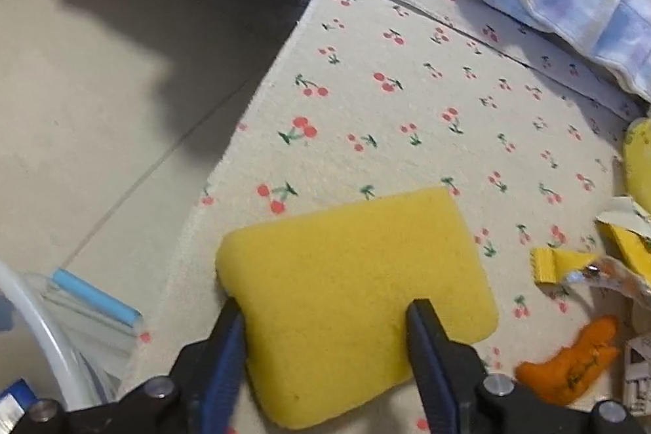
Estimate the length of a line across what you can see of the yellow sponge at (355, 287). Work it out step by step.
True size ≈ 5.8 cm
Edges: (332, 209), (387, 389)
Size in the image = √((387 − 332)² + (389 − 209)²) = 188 px
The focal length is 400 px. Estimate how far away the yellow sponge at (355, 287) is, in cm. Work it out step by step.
Distance from the camera = focal length × true size ÷ size in the image = 400 × 5.8 ÷ 188 = 12.3 cm
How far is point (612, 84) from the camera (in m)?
0.28
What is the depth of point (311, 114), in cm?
18.6
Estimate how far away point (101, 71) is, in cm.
53.0
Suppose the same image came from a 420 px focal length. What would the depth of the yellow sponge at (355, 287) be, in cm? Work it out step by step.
Distance from the camera = focal length × true size ÷ size in the image = 420 × 5.8 ÷ 188 = 13.0 cm
